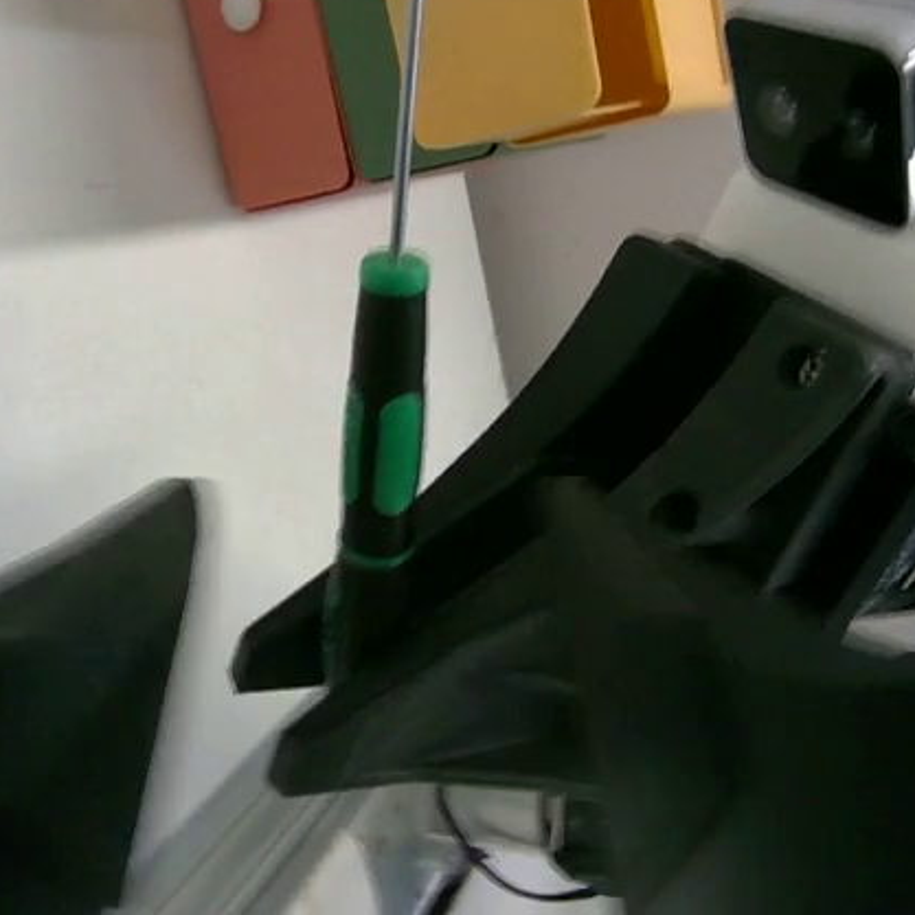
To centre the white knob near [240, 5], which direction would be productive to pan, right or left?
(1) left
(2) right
(1) left
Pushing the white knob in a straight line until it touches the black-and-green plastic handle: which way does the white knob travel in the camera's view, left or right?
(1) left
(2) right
(2) right
